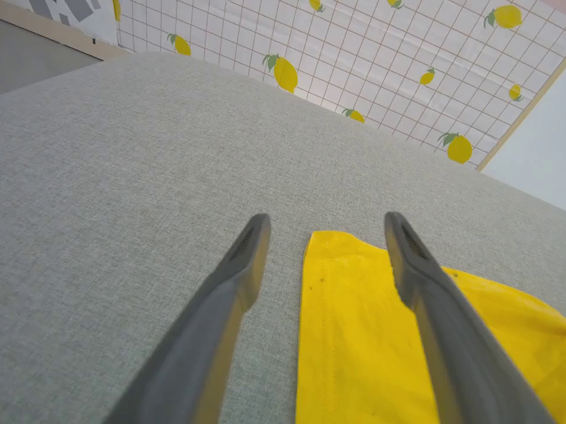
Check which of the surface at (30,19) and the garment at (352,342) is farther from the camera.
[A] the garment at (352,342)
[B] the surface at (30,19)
[B] the surface at (30,19)
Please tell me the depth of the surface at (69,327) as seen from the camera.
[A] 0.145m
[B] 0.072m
[A] 0.145m
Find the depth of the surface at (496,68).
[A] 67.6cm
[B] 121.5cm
[A] 67.6cm
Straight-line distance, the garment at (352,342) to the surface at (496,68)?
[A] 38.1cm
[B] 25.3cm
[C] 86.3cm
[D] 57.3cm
[C] 86.3cm
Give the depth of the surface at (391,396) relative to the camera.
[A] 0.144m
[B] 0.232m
[A] 0.144m
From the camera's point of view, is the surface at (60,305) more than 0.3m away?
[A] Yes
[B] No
[B] No
